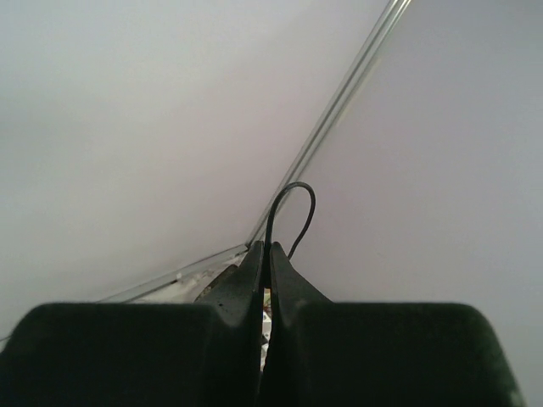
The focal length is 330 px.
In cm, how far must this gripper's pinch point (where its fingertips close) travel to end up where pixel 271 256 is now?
2.9

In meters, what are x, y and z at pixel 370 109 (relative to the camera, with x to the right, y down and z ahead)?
(0.232, -0.222, 0.775)

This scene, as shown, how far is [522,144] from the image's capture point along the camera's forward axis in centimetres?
61.4

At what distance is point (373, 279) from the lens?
85.3 centimetres

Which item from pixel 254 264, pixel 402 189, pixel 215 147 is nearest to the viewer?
pixel 254 264

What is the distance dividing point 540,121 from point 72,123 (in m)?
0.750

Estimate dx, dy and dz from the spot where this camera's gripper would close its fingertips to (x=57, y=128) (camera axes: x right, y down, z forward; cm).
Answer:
(-24.6, -10.8, 23.8)

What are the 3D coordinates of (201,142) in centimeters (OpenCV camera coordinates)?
(-12.3, -10.9, 58.6)

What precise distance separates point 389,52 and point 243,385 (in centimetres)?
80.5

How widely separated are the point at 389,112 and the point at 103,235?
642mm

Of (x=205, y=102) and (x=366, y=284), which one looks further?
(x=366, y=284)

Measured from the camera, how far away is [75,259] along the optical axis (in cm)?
56.6

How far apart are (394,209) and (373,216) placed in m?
0.055

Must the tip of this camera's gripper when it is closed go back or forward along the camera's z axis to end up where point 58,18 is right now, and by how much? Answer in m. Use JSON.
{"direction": "forward", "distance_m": 0.166}

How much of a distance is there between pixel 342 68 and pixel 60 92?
579 millimetres

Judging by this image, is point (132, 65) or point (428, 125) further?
point (428, 125)

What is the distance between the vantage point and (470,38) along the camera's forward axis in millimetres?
629

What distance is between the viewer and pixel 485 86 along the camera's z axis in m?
0.629

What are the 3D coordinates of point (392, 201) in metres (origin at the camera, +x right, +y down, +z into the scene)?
(0.287, -0.008, 0.786)

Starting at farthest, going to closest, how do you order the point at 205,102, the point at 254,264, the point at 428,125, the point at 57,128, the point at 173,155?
the point at 428,125 → the point at 173,155 → the point at 205,102 → the point at 57,128 → the point at 254,264

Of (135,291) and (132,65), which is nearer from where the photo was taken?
(132,65)

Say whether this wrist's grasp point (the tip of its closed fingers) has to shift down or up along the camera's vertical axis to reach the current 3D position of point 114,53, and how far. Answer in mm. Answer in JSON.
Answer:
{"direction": "up", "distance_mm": 190}

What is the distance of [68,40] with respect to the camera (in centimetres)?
33.3

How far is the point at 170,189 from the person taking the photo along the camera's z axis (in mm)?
615

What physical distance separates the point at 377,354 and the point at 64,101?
0.440 meters

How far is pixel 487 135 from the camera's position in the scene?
0.644 m

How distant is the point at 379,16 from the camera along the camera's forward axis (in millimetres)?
705
